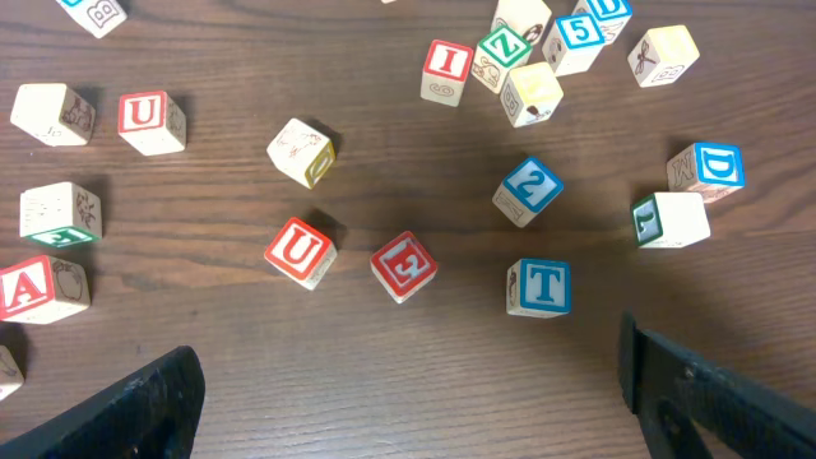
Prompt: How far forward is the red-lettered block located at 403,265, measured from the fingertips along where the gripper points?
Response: About 14.0 cm.

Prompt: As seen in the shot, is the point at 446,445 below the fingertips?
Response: Yes.

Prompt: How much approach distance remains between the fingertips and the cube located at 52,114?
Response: About 20.1 cm.

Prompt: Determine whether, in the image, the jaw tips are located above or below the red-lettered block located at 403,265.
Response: Below.

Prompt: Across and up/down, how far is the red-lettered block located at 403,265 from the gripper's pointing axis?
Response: Left: 0.1 cm, down: 5.0 cm.

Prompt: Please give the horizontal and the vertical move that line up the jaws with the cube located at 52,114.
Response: Left: 23.1 cm, up: 2.7 cm.

